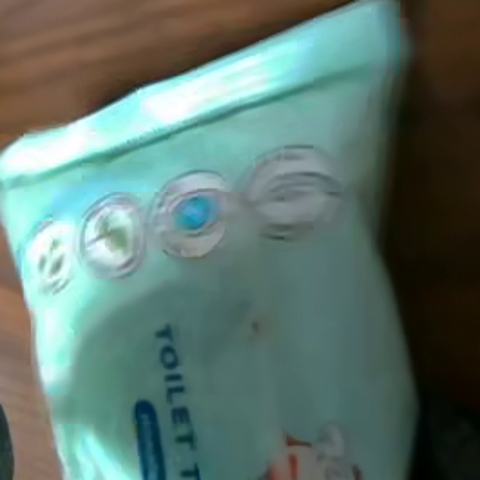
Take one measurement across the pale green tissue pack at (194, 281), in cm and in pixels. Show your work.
Actual size ~ 6.1 cm
Edge pixels: (24, 287), (388, 275)
Apparent size = sqrt((388 - 24)**2 + (287 - 275)**2) = 364 px
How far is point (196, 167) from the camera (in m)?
0.09
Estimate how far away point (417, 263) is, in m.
0.10
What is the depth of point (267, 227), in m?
0.08
